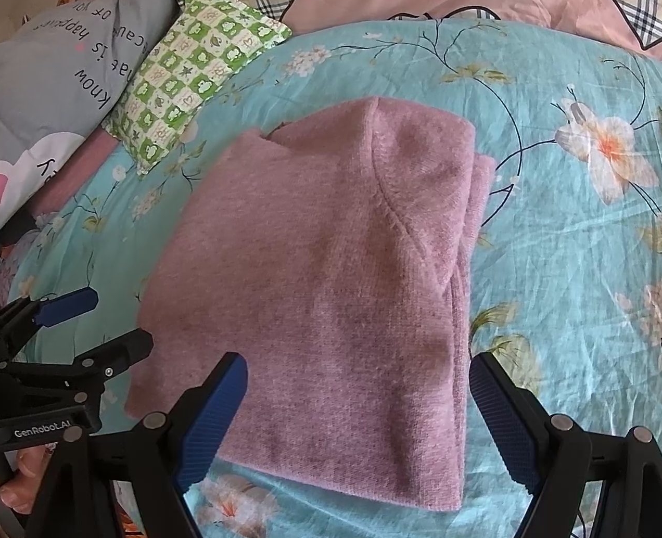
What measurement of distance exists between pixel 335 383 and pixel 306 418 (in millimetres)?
25

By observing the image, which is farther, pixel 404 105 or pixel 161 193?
pixel 161 193

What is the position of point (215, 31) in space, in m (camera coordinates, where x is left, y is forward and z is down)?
(0.221, 0.441, -0.429)

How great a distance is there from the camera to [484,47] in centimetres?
28.3

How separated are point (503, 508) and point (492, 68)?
393mm

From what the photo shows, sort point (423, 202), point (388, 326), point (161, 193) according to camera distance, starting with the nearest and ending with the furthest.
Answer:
1. point (388, 326)
2. point (423, 202)
3. point (161, 193)

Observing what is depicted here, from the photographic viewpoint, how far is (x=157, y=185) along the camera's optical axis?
0.431 m

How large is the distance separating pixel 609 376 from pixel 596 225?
0.390 feet

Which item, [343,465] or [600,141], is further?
[600,141]

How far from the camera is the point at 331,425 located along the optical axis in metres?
0.142

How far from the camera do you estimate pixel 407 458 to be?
0.120 metres

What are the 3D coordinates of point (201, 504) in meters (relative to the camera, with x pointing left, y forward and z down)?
(0.099, 0.174, 0.170)

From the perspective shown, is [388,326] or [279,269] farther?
[279,269]

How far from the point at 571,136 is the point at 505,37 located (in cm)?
17.7

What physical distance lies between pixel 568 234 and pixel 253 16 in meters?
0.606

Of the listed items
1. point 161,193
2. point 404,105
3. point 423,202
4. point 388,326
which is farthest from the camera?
point 161,193

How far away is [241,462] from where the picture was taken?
159mm

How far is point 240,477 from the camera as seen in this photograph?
0.590 feet

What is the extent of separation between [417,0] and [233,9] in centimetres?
34.4

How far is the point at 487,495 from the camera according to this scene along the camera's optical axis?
0.434ft

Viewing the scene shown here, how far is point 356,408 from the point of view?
13.8 centimetres

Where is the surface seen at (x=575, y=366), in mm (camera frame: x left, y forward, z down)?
(-150, 150, 61)

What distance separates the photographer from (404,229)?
6.25 inches
